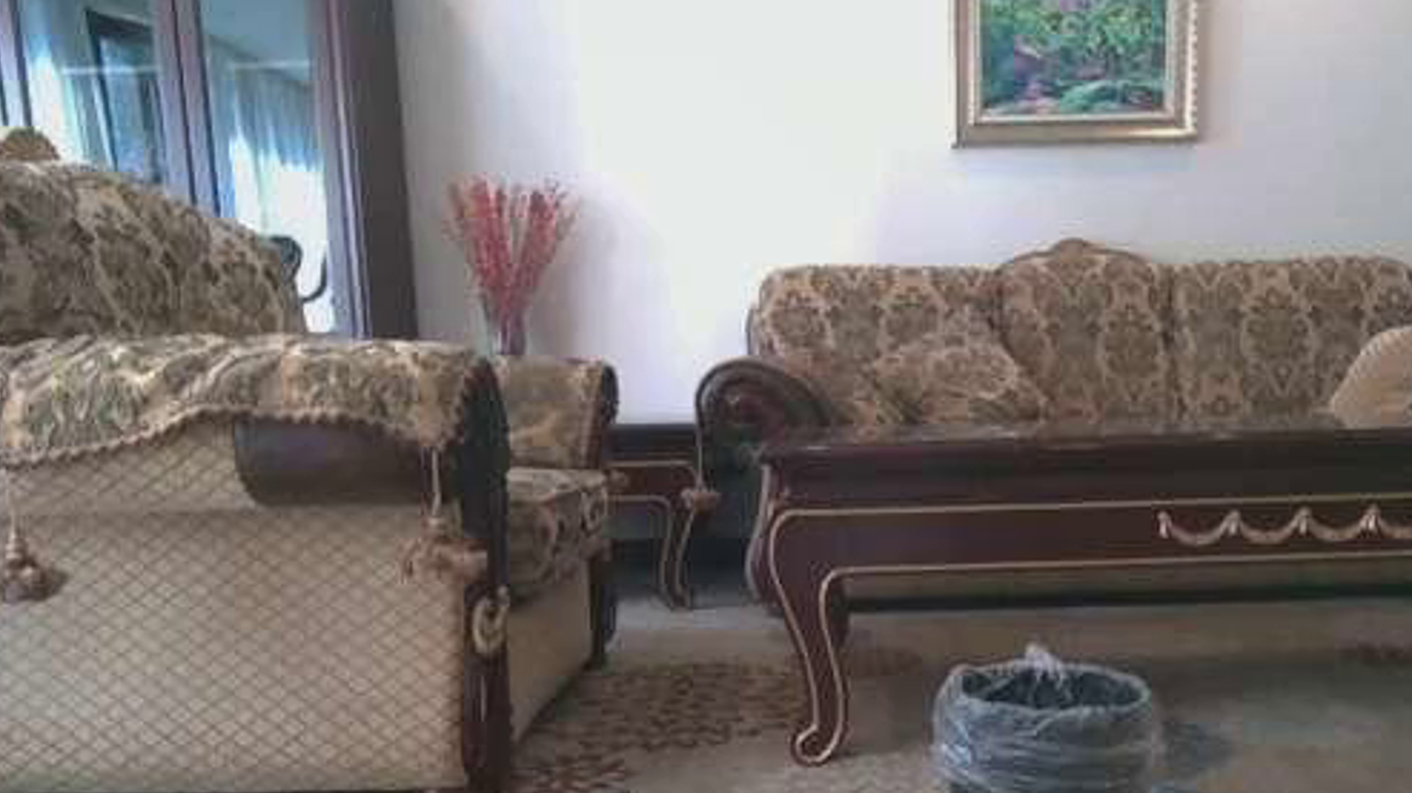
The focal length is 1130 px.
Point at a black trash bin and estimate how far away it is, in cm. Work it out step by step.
Position in the image: (1043, 740)
Endpoints: (946, 777), (1152, 777)
Size in the image = 1152 − 946 = 206 px
Real size ≈ 21.8 cm
Depth = focal length × real size ÷ size in the image = 1130 × 21.8 ÷ 206 = 119.6 cm
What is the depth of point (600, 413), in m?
2.349
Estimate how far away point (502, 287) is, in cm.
356.8
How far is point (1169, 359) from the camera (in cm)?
347.4
